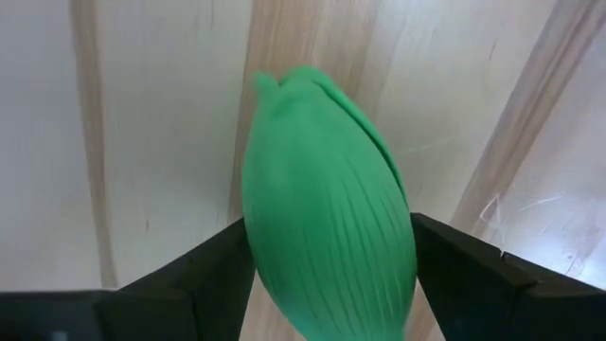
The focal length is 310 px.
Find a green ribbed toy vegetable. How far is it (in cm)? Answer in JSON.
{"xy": [327, 208], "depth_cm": 7.3}
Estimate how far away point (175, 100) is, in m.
0.089
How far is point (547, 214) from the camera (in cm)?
13.3
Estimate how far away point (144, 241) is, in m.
0.109
